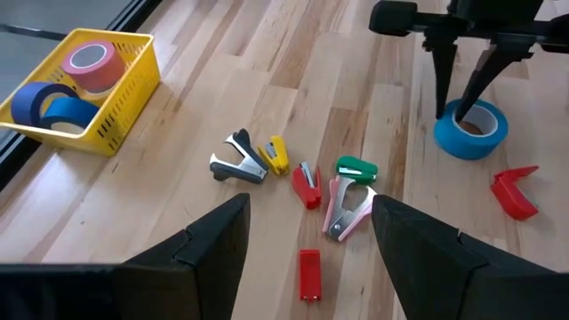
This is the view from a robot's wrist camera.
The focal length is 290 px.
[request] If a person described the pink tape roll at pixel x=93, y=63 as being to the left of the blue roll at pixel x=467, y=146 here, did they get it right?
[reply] Yes.
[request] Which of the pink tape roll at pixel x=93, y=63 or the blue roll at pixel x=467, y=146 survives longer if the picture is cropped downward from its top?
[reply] The blue roll.
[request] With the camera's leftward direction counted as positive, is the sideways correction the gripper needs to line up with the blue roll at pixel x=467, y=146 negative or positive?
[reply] Negative.
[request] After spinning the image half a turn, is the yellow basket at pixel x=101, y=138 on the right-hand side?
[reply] Yes.
